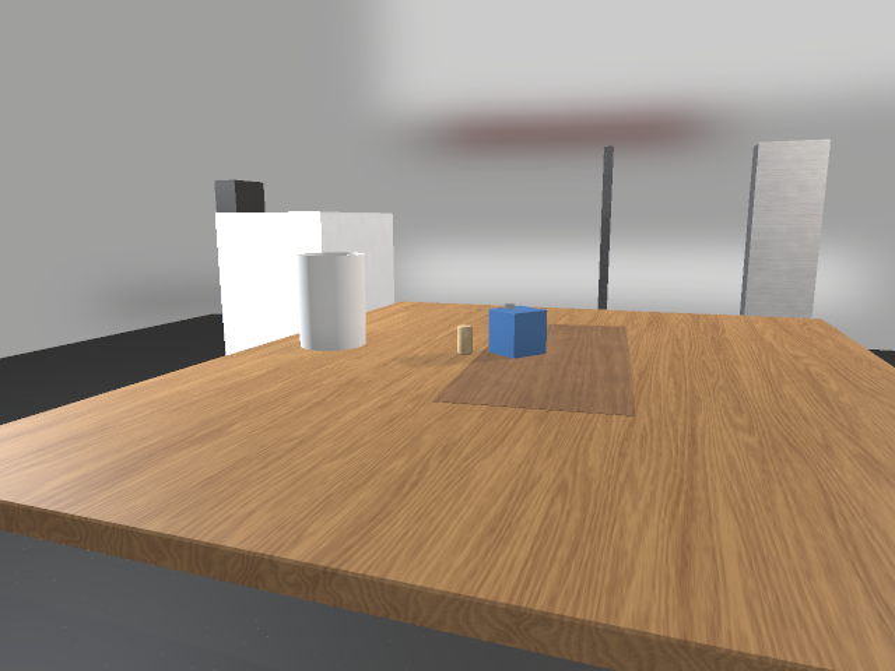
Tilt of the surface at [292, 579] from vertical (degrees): 0 degrees
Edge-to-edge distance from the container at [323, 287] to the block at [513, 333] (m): 0.238 meters
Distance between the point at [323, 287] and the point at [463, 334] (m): 0.262 meters
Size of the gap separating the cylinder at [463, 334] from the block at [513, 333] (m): 0.031 meters
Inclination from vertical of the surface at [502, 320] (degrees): 0 degrees
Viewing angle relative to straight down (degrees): 79 degrees
